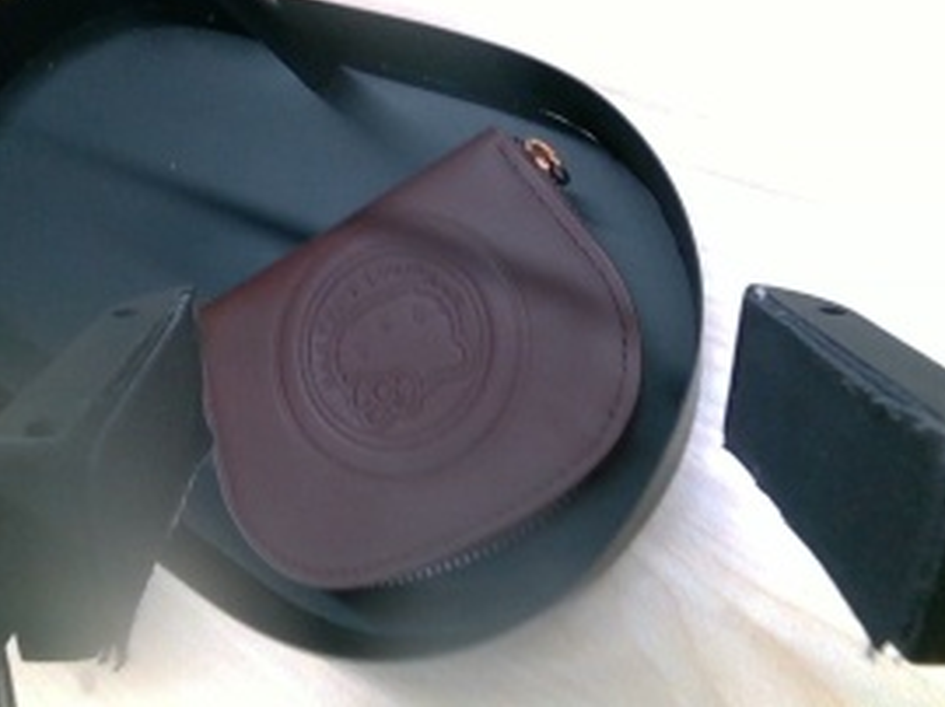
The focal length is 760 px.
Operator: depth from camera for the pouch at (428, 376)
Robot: about 17.2 cm
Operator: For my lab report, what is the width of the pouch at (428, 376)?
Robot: about 10.6 cm
